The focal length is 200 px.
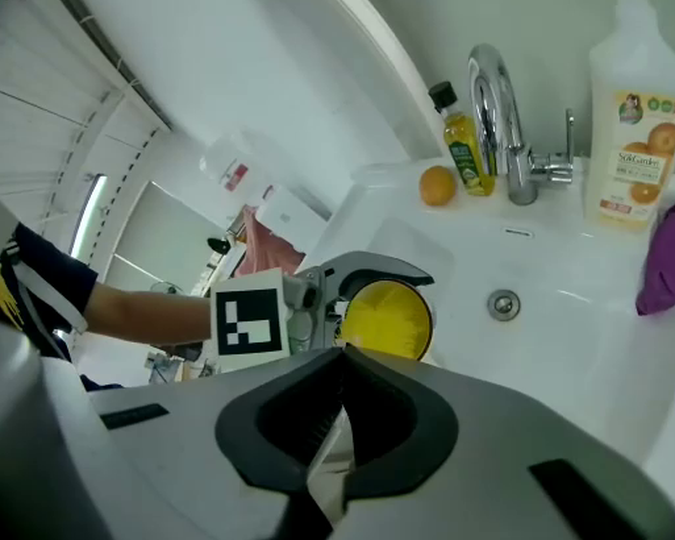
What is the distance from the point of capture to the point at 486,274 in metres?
0.365

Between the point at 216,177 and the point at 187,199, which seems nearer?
the point at 216,177

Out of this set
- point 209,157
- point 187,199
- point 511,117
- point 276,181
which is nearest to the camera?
point 511,117

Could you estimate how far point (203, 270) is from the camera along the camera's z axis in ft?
12.876

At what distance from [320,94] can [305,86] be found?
0.145 ft

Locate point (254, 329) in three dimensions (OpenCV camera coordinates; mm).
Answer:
(-65, 48, 150)

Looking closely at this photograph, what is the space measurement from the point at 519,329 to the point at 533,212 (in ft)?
0.711

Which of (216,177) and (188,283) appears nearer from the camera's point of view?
(216,177)

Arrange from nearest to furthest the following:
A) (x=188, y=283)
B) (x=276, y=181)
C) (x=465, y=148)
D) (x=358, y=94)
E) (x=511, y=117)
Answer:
(x=511, y=117) → (x=465, y=148) → (x=358, y=94) → (x=276, y=181) → (x=188, y=283)

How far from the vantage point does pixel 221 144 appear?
94.2cm

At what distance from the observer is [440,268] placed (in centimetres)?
43.8

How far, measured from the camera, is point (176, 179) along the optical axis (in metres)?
2.675

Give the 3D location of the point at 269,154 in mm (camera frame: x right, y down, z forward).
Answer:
(-403, -652, 1003)

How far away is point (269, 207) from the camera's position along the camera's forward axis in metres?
1.199

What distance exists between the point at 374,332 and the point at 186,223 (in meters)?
4.458

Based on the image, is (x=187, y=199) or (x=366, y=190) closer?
(x=366, y=190)

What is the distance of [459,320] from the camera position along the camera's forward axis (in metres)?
0.374

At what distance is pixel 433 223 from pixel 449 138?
0.199 m

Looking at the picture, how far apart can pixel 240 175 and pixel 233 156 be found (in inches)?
4.92

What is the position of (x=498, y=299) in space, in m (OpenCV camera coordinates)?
(0.322, 0.067, 0.332)

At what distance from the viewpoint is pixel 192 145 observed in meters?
2.478

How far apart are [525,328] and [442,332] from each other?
0.547 ft

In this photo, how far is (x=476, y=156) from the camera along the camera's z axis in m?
0.233
